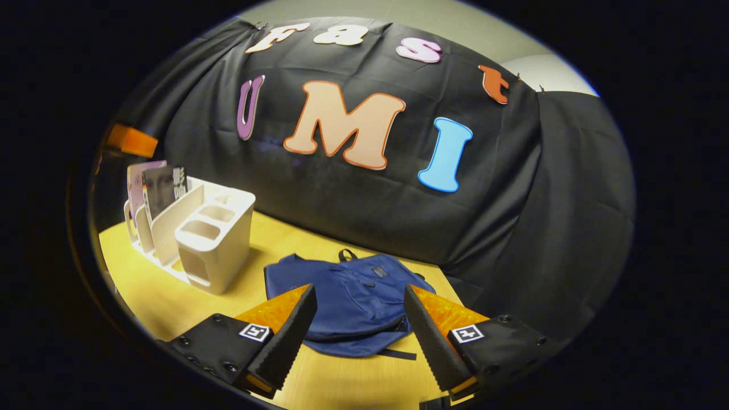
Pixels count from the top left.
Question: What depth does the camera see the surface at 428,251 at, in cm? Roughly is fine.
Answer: Depth: 77 centimeters.

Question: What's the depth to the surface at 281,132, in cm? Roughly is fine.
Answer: Roughly 60 centimeters from the viewpoint.

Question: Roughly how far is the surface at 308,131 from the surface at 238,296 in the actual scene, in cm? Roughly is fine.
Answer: Around 63 centimeters.

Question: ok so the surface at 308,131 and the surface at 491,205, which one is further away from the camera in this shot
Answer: Looks like the surface at 491,205.

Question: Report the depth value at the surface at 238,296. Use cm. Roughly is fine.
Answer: Estimated at 26 centimeters.

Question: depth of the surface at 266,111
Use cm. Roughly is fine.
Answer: I'd say 56 centimeters.

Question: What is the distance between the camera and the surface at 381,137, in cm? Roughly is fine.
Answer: It's 61 centimeters away.

